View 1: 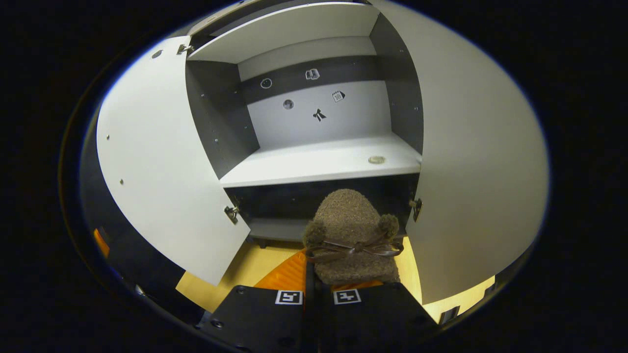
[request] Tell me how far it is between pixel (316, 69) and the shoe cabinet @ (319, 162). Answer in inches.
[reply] About 14.5 inches.
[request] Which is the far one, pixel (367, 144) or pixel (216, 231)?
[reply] pixel (367, 144)
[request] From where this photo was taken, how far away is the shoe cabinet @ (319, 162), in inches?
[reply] 14.0 inches or so.
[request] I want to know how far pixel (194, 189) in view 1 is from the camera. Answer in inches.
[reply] I'd estimate 10.5 inches.
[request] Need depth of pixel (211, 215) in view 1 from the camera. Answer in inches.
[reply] Somewhere near 12.0 inches.
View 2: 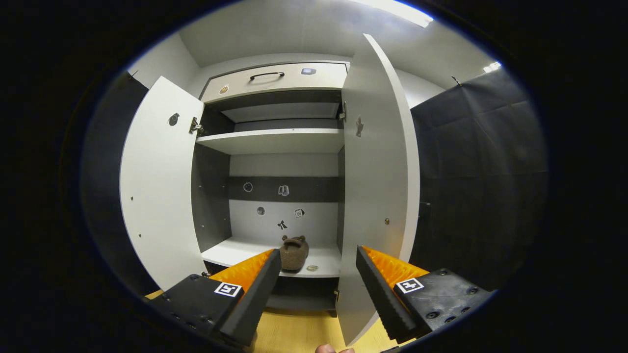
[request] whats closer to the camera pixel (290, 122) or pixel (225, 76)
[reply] Pixel (225, 76), it seems.
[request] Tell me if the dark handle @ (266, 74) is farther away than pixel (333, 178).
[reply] no
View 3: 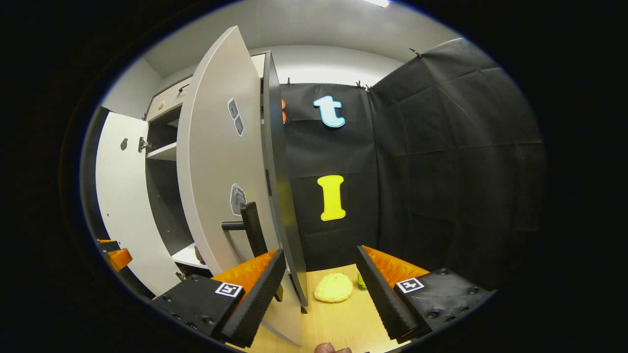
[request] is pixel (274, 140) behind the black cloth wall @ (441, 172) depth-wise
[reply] no
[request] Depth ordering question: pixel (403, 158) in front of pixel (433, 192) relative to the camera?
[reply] no
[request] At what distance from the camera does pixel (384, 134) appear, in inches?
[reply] 35.5 inches.
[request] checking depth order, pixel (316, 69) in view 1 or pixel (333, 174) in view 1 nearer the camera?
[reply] Looks like pixel (333, 174) in view 1.
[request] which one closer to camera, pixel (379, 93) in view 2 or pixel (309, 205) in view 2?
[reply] Pixel (379, 93) in view 2 is the nearer one.
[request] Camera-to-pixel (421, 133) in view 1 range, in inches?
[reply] It's roughly 10.1 inches from the lens.
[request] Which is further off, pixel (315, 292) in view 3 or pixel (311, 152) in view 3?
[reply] Pixel (311, 152) in view 3 is further away.
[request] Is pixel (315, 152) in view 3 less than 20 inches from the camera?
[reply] no
